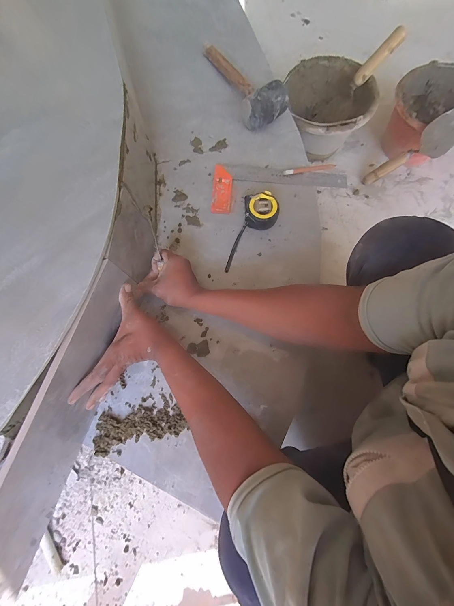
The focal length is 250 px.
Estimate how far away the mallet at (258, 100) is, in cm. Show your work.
Edge pixels: (211, 45), (261, 129)
Real span ~ 23.6 cm
Span in pixels = sqrt((261 - 211)**2 + (129 - 45)**2) = 98 px
Depth = focal length * real span / span in pixels = 250 * 23.6 / 98 = 60.2 cm
